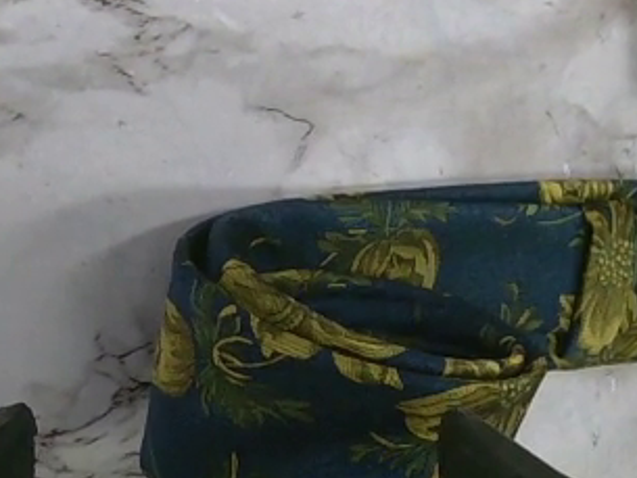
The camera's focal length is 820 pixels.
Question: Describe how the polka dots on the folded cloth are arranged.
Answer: The cloth has no polka dots; it has a floral pattern.

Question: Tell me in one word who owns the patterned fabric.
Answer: Unknown

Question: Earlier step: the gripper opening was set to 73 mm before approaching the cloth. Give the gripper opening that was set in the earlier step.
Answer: 73 mm

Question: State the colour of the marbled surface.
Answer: White with grey-brown veins

Question: Give the depth of the spot at pixel 308,380 relative to the camera. Roughly is fine.
Answer: about 6 in

